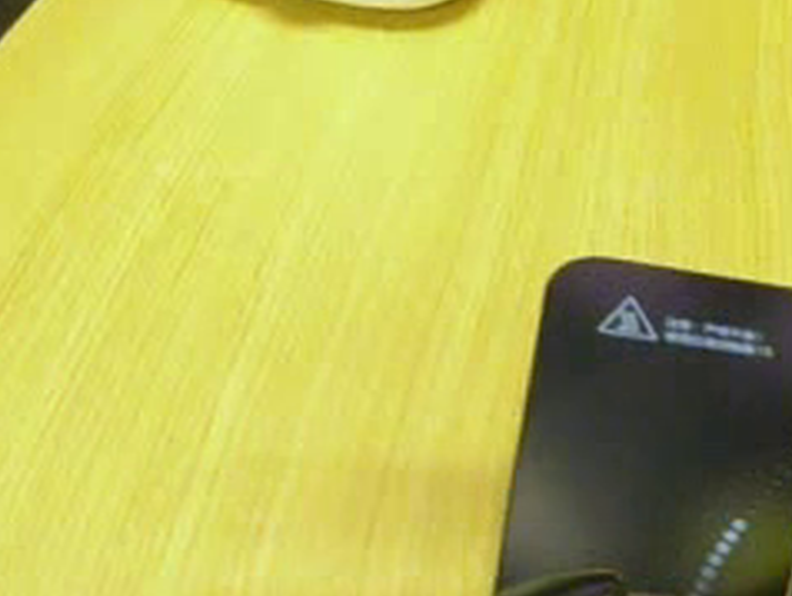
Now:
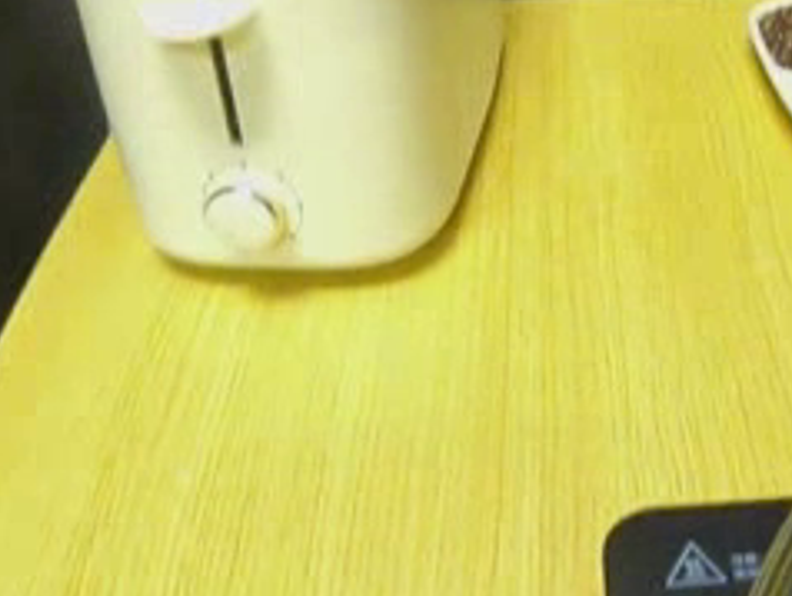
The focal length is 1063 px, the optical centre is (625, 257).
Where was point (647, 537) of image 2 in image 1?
[587, 284]
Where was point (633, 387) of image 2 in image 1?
[612, 171]
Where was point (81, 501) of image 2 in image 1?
[57, 181]
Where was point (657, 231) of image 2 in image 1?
[668, 42]
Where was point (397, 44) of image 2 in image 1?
out of view
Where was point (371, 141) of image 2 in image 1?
out of view
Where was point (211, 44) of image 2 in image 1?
out of view
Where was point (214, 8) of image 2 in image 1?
out of view
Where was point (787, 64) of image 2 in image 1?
out of view
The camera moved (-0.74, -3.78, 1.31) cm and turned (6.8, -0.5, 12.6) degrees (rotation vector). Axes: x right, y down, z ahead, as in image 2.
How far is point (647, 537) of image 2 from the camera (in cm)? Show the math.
In image 1: (587, 284)
Lens distortion: too large to triangulate
Estimated depth ~ 24.2 cm
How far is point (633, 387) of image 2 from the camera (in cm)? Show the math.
In image 1: (612, 171)
Lens distortion: too large to triangulate
Estimated depth ~ 34.2 cm
